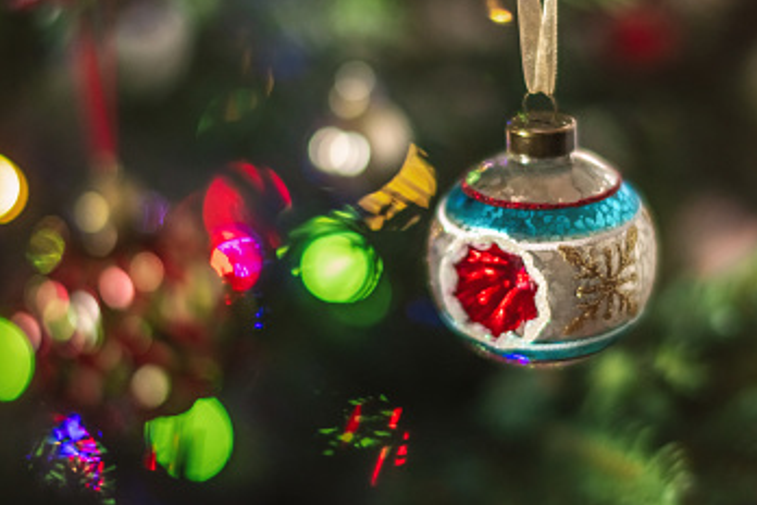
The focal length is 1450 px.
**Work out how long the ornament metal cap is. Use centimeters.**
1.9 cm

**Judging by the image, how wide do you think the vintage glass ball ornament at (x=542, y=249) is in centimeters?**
6.0 cm

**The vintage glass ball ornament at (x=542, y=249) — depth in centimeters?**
38.1 cm

